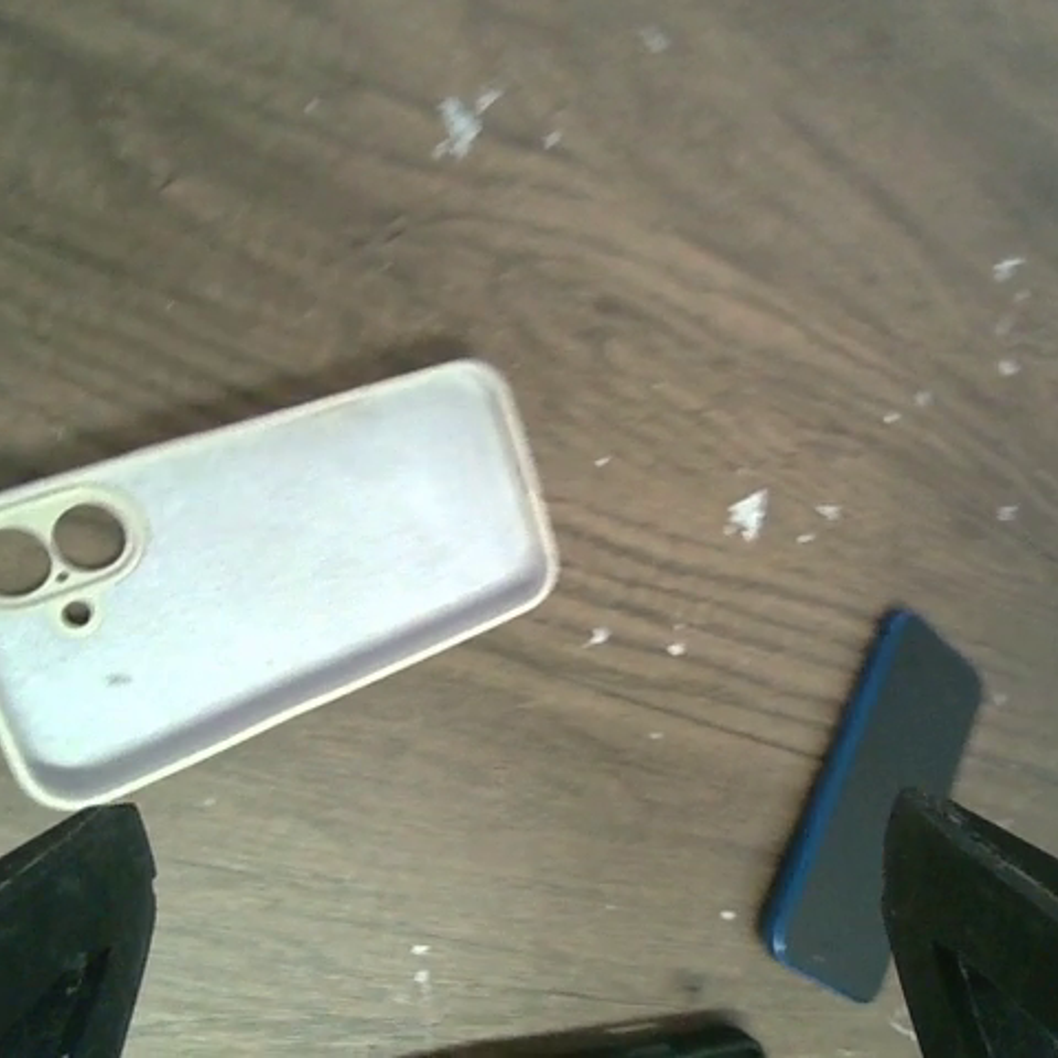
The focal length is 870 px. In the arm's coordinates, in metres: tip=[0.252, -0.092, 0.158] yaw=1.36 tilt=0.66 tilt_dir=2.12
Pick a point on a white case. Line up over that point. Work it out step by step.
White case: at (283, 585)
Going straight down, the gripper lands at: (237, 674)
Gap right in the picture ≈ 0.011 m
Gap up in the picture ≈ 0.023 m
Picture right, in the arm's axes = (cos(yaw), sin(yaw)) = (cos(1.36), sin(1.36)) = (0.209, 0.978)
Picture up, in the arm's axes = (-sin(yaw), cos(yaw)) = (-0.978, 0.209)
Move = gap right × picture right + gap up × picture up = 0.011 × (0.209, 0.978) + 0.023 × (-0.978, 0.209) = (-0.020, 0.016) m
Goal = tip + move = (0.252, -0.092) + (-0.020, 0.016) = (0.232, -0.076) m
Length of the move = √((-0.020)² + 0.016²) = 0.026 m
Lined up before moving (within 0.02 m)? 0.026 ≥ 0.02, so no
